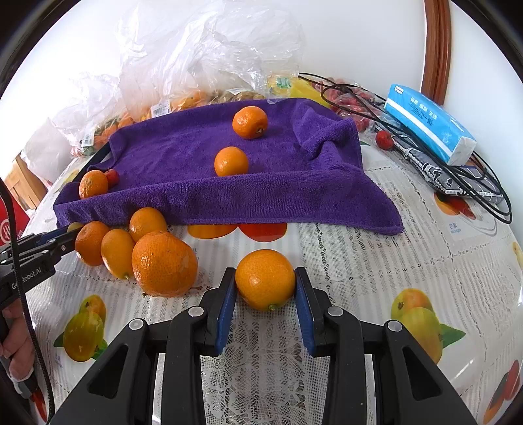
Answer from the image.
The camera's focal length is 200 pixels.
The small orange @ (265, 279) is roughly 0.032 meters across.
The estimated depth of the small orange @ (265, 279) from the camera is 0.099 meters.
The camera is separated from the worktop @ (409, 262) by 0.123 meters.
